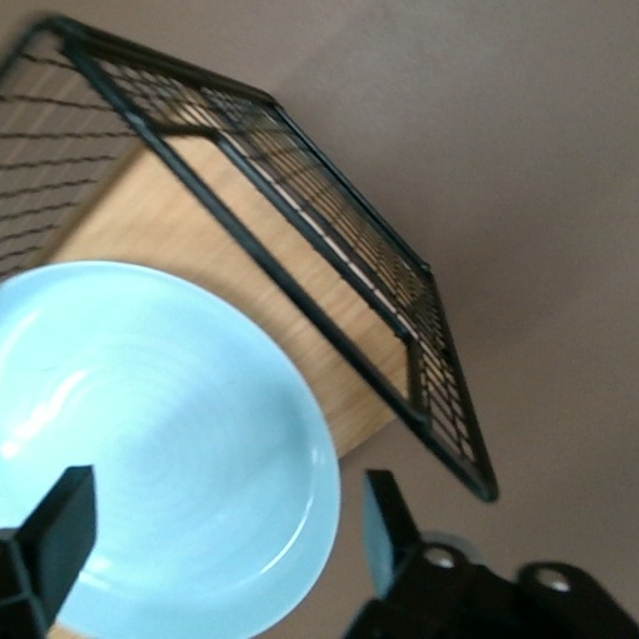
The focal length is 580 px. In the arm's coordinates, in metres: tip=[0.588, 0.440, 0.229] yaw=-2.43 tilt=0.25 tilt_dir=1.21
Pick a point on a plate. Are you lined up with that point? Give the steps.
Plate: at (128, 447)
Going straight down, the gripper lands at: (279, 399)
Error right in the image ≈ -0.068 m
Error up in the image ≈ -0.030 m
Image right, in the arm's axes = (cos(yaw), sin(yaw)) = (cos(-2.43), sin(-2.43)) = (-0.757, -0.653)
Image up, in the arm's axes = (-sin(yaw), cos(yaw)) = (0.653, -0.757)
Move = error right × image right + error up × image up = -0.068 × (-0.757, -0.653) + (-0.030) × (0.653, -0.757) = (0.032, 0.067) m
Goal = tip + move = (0.588, 0.440) + (0.032, 0.067) = (0.620, 0.507) m
Distance to move = √(0.032² + 0.067²) = 0.074 m
Lined up (within 0.02 m)? 0.074 ≥ 0.02, so no
